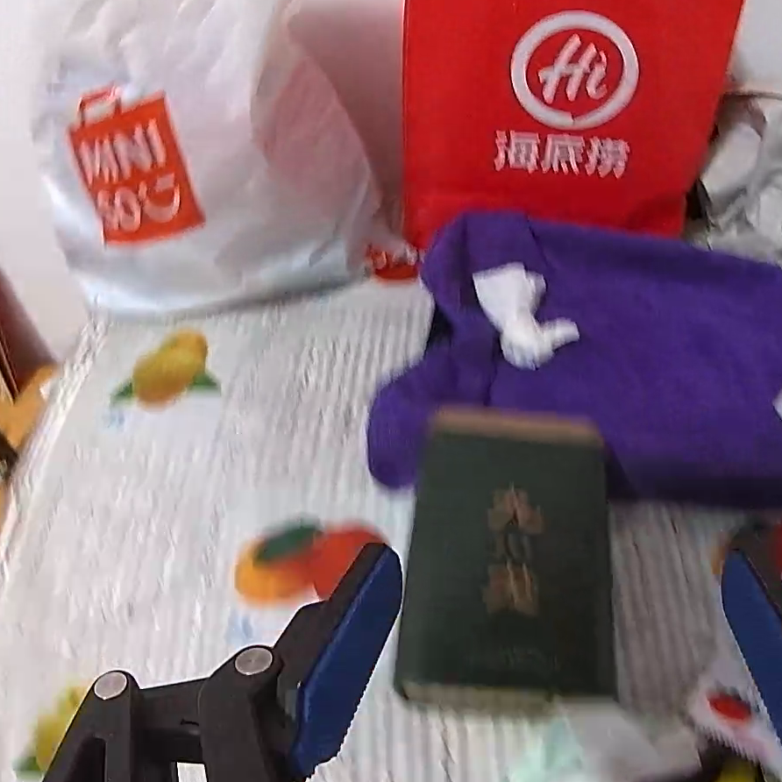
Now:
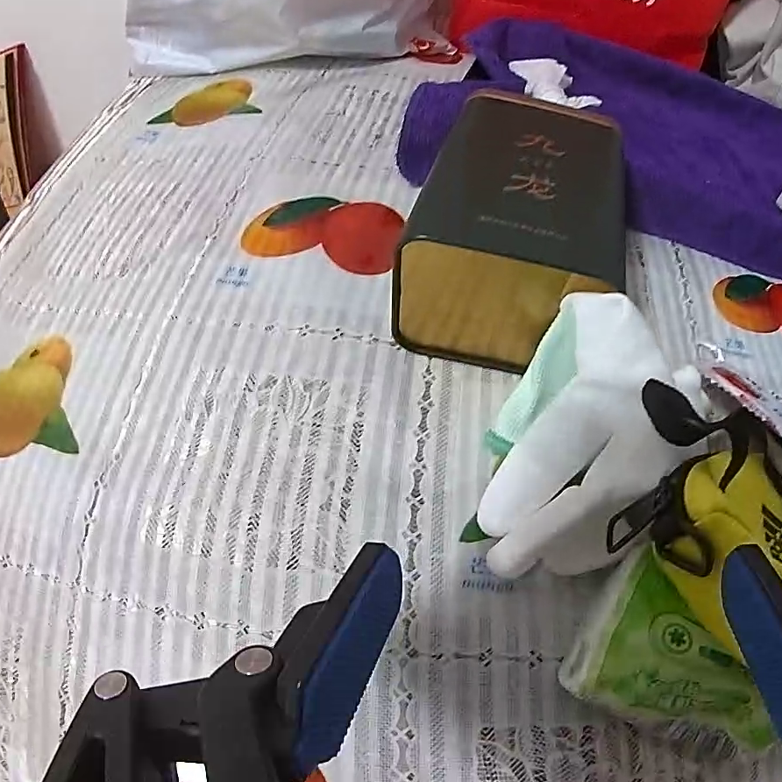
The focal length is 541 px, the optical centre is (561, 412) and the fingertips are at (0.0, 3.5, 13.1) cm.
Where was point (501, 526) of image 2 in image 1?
out of view
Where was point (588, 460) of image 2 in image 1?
out of view
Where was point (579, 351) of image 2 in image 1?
[577, 748]
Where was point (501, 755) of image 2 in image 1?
out of view
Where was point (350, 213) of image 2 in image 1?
[335, 547]
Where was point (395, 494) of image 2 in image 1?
out of view
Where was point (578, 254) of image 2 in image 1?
[562, 675]
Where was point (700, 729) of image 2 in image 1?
out of view
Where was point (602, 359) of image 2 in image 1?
[598, 760]
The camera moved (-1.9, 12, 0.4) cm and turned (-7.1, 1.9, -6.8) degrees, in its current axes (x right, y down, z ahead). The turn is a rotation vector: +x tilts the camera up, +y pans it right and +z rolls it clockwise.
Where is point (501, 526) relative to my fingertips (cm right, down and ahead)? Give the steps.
Match in image 1: out of view, so can't triangulate
Depth by eye ≈ 17.0 cm
Right of the camera ≈ -2.0 cm
Down from the camera ≈ 3.7 cm
Offset = (right, down, depth) − fingertips = (-2.0, 3.7, 17.0) − (0.0, 3.5, 13.1) = (-2.0, 0.2, 3.9) cm
Between the fingers? no
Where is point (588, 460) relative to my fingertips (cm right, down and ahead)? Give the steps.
Match in image 1: out of view, so can't triangulate
Depth by eye ≈ 16.8 cm
Right of the camera = (x − centre x) × depth / focal length = (588 − 561) × 16.8 / 541 = 0.8 cm
Down from the camera = (y − centre y) × depth / focal length = (460 − 412) × 16.8 / 541 = 1.5 cm
Offset = (right, down, depth) − fingertips = (0.8, 1.5, 16.8) − (0.0, 3.5, 13.1) = (0.8, -2.0, 3.7) cm
Between the fingers? no
